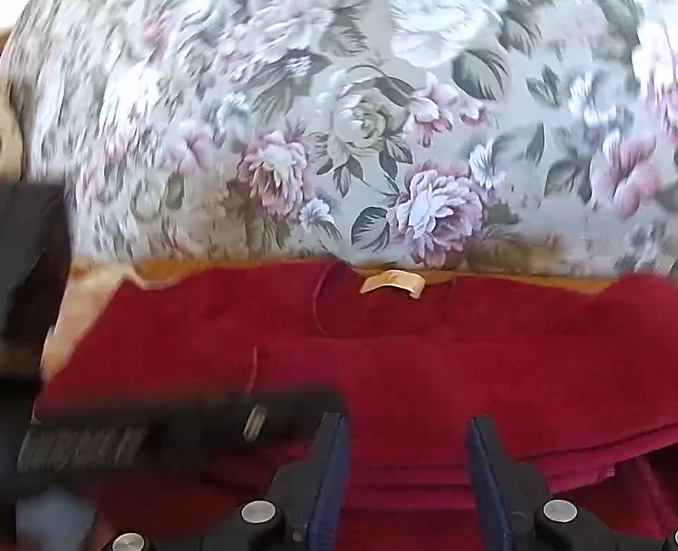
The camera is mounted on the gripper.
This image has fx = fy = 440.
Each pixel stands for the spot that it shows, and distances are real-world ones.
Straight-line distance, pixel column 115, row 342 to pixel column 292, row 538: 30 cm.
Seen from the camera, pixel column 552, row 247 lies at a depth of 32 cm.
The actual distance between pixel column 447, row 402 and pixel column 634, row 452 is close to 9 cm.
